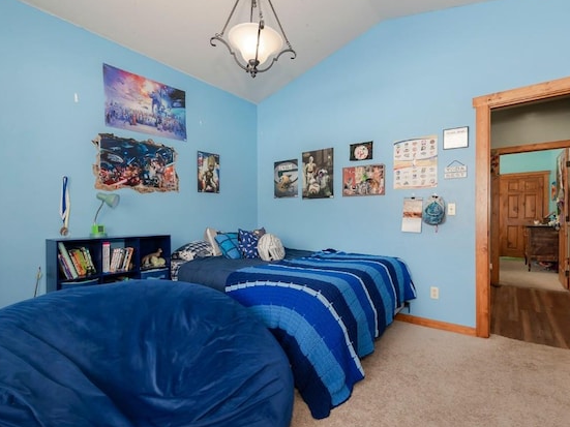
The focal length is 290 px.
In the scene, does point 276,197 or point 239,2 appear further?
point 276,197

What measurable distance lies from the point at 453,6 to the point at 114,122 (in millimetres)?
3514

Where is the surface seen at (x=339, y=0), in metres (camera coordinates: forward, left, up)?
(2.83, -0.54, 2.08)

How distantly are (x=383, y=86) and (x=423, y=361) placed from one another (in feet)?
9.06

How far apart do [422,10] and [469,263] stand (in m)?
2.56

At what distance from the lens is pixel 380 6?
2963 mm

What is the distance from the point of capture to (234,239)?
3514 millimetres

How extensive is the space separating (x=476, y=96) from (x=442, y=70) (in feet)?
1.43

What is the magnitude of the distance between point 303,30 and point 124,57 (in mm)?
1898

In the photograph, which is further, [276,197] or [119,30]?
[276,197]

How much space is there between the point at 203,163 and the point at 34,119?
1.65 metres

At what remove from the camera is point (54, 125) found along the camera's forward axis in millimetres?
2573

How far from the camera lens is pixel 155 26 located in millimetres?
2853

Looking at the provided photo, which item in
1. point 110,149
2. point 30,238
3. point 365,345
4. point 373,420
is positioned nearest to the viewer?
point 373,420

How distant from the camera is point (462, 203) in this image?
2775mm

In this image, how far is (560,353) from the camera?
2306 mm

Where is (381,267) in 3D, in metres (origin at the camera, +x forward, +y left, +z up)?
(2.61, -0.86, -0.48)

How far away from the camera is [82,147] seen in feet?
8.93

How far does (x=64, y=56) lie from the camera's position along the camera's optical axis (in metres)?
2.62

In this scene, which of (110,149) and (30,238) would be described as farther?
(110,149)

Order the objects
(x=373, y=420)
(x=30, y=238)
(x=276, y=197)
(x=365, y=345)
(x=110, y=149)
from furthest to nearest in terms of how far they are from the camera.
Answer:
1. (x=276, y=197)
2. (x=110, y=149)
3. (x=30, y=238)
4. (x=365, y=345)
5. (x=373, y=420)

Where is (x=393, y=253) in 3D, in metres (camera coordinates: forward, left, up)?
(3.17, -1.18, -0.44)

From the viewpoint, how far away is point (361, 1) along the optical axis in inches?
114
